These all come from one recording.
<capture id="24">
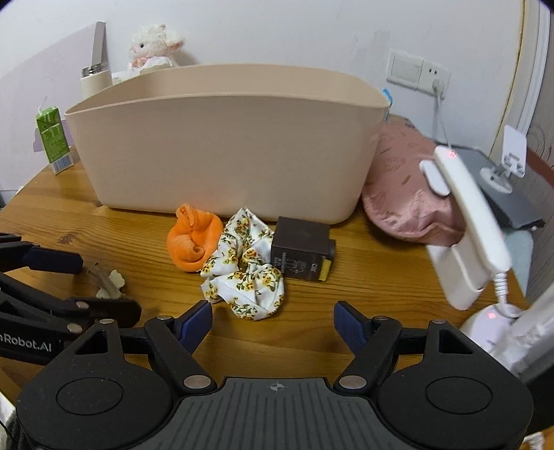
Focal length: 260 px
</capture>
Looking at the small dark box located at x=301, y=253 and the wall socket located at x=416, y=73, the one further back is the wall socket.
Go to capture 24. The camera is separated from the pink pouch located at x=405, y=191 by 0.21 metres.
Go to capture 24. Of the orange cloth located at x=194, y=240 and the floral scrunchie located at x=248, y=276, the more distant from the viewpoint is the orange cloth.
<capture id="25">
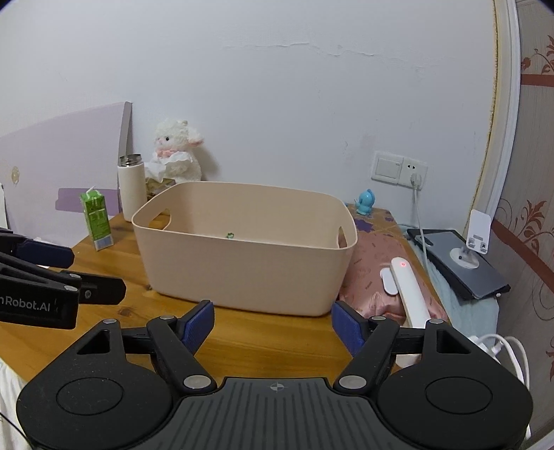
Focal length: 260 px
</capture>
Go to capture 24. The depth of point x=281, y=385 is 0.05 metres.
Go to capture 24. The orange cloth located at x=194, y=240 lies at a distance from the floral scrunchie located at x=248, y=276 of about 0.06 metres.
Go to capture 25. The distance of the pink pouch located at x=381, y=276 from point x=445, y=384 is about 0.32 metres.
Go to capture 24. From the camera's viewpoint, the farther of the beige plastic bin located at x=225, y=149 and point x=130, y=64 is point x=130, y=64.
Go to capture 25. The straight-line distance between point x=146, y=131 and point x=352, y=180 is 0.69 metres.
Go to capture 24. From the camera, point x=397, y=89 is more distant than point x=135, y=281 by 0.38 metres.
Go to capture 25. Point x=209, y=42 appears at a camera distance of 0.63 metres.
